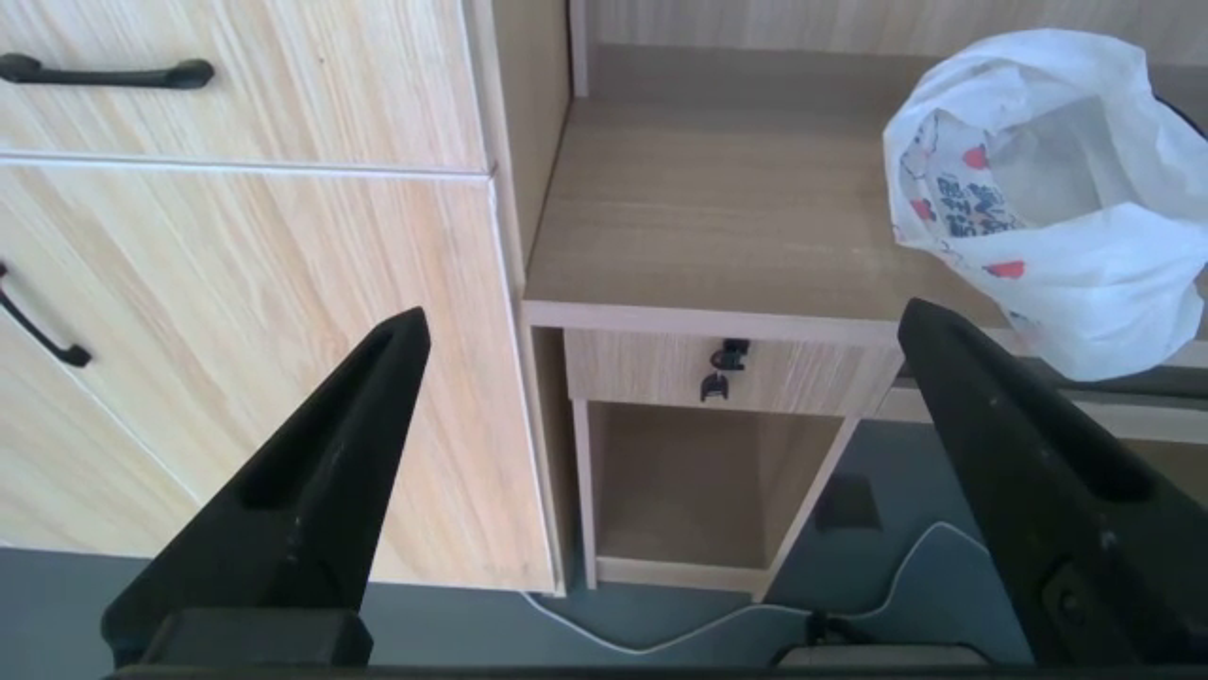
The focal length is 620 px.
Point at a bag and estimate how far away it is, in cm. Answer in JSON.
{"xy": [1046, 167], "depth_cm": 60.2}
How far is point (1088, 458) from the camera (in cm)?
8.6
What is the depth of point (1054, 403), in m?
0.093
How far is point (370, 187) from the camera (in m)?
0.421
